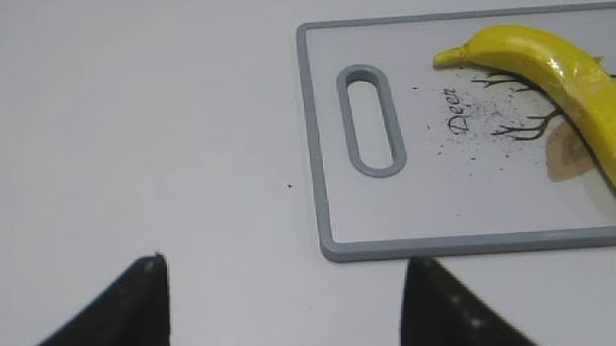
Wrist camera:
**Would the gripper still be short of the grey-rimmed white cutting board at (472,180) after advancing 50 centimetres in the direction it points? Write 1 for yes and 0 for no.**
0

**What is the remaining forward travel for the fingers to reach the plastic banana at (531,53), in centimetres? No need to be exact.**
33 centimetres

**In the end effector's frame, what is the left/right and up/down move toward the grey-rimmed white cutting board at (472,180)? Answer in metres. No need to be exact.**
right by 0.13 metres; down by 0.09 metres

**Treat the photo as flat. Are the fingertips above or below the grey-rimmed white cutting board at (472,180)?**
below

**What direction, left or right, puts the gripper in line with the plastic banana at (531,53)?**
right

